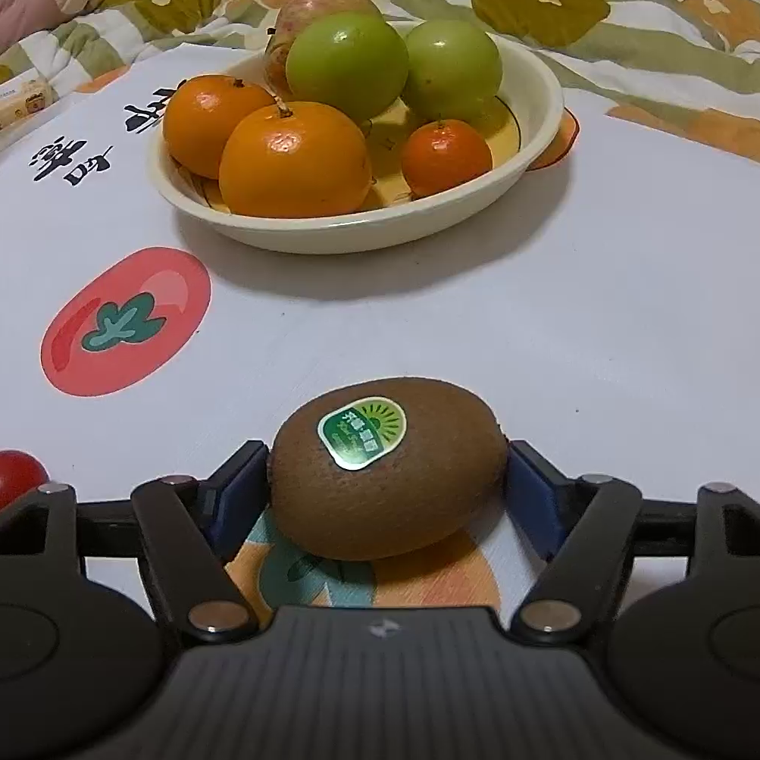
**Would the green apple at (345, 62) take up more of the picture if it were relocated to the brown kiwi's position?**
Yes

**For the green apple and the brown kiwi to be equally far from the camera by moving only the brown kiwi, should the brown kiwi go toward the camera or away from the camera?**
Away from the camera

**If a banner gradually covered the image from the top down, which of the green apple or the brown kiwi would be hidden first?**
The green apple

